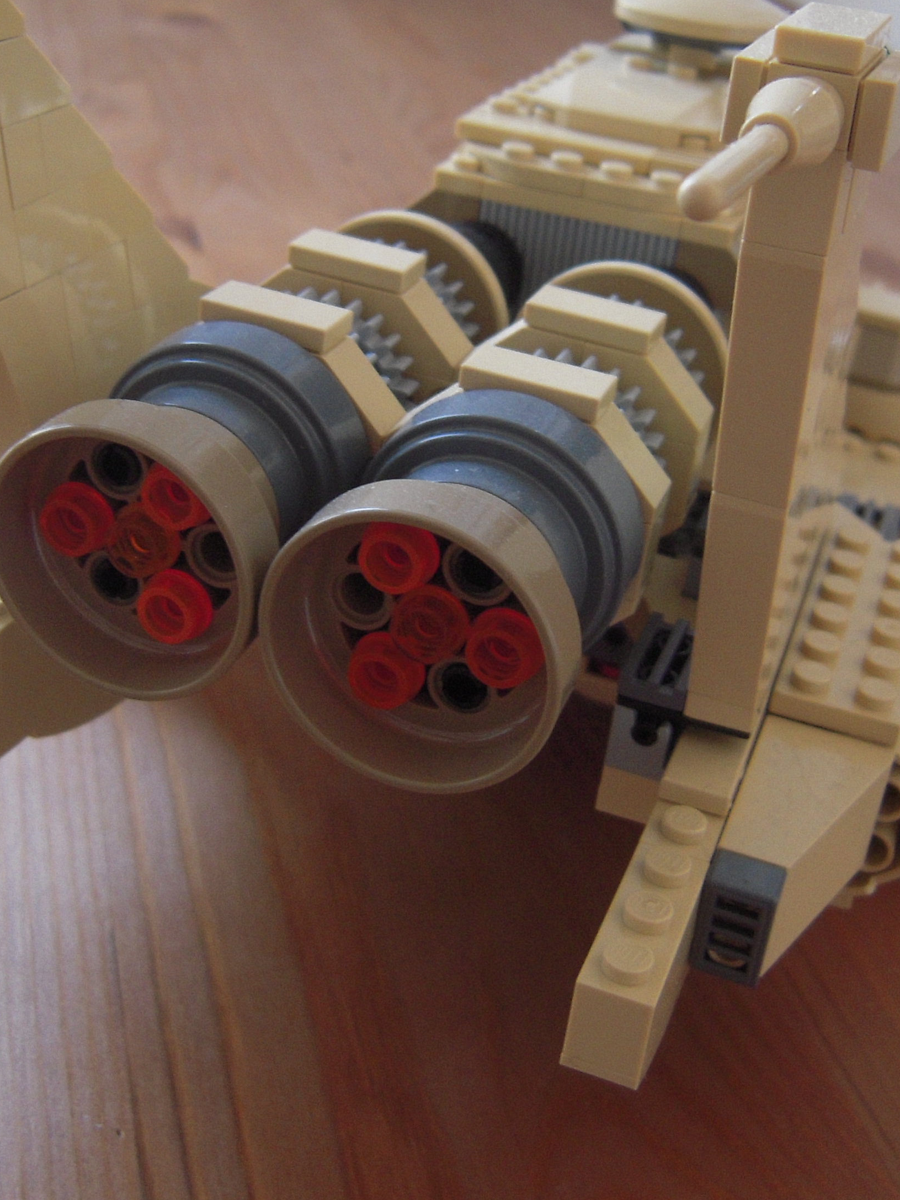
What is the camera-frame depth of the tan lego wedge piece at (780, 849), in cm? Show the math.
Opposite edges: (834, 732), (742, 983)
Real size parallel to the image plane ≈ 3.1 cm
Size in the image = √((834 - 742)² + (983 - 732)²) = 267 px
Focal length ≈ 1630 px
Depth = focal length × real size / size in the image = 1630 × 3.1 / 267 = 18.9 cm
